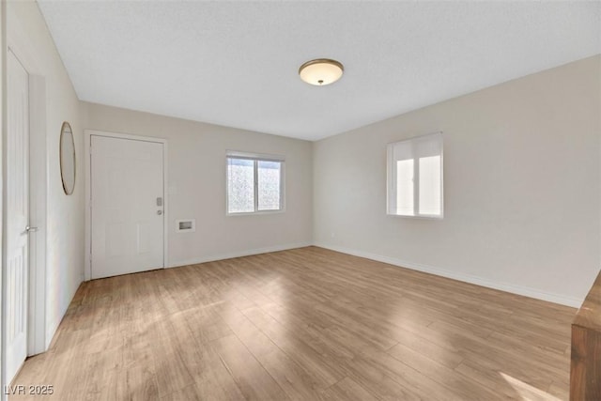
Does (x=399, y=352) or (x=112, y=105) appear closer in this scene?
(x=399, y=352)

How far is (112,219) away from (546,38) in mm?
5401

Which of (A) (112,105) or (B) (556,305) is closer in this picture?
(B) (556,305)

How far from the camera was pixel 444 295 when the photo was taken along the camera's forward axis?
111 inches

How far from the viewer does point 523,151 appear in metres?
2.79

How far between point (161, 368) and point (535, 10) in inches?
147

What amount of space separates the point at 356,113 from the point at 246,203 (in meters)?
2.72

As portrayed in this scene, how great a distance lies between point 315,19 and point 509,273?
3.49 m

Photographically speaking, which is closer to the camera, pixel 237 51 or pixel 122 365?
pixel 122 365

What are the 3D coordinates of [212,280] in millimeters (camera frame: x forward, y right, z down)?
(3402, -1248, 1134)

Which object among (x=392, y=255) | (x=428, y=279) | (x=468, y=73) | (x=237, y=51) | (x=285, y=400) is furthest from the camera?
(x=392, y=255)

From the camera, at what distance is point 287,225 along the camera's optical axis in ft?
18.1

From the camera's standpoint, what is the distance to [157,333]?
2076mm

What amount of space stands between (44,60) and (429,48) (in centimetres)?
322

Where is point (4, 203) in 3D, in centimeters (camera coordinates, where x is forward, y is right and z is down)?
(125, -154, 1)

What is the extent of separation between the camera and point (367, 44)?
214 cm

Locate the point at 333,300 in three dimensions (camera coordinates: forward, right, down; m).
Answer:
(2.71, 0.38, 1.14)

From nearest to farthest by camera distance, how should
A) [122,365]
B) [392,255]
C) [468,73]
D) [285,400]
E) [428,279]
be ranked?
[285,400], [122,365], [468,73], [428,279], [392,255]

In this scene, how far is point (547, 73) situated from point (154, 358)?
463 cm

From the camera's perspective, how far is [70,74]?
2.65 m

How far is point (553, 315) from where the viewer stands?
2.33 m

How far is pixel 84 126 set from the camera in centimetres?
336

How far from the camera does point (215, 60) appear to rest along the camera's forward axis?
7.82ft
